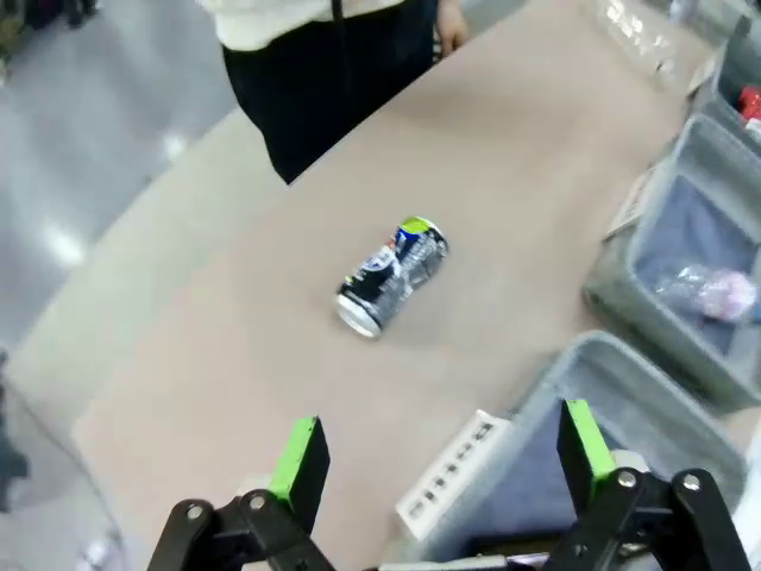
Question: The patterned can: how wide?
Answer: 5.0 cm.

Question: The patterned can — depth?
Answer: 35.6 cm.

